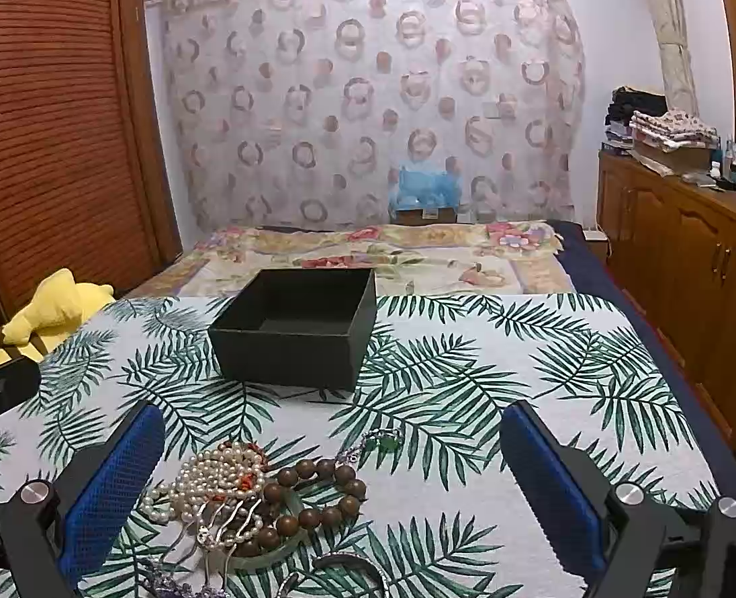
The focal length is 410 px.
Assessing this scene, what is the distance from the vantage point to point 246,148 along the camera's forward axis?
84.78 inches

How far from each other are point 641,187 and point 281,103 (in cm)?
185.8

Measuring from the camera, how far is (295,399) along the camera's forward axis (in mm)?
339

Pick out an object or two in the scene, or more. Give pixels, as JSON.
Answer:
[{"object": "black box", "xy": [297, 327]}]

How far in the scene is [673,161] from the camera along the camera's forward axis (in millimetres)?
1269

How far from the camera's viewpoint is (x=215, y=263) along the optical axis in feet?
4.420

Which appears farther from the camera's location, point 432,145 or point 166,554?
point 432,145

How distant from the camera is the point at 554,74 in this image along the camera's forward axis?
175.6 centimetres

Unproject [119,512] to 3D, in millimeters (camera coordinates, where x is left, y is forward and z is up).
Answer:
(58, 76, -52)

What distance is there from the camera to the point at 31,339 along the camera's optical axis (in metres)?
0.603

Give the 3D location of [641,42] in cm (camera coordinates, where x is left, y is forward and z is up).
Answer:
(-154.7, 157.0, 137.5)

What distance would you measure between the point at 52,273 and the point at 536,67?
2.249 metres

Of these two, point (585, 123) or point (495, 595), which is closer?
point (495, 595)

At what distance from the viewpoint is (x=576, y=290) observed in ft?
3.464

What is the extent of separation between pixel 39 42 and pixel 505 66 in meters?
2.009

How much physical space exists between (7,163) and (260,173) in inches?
62.12

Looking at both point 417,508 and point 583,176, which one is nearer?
point 417,508

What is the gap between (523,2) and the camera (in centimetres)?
161.5
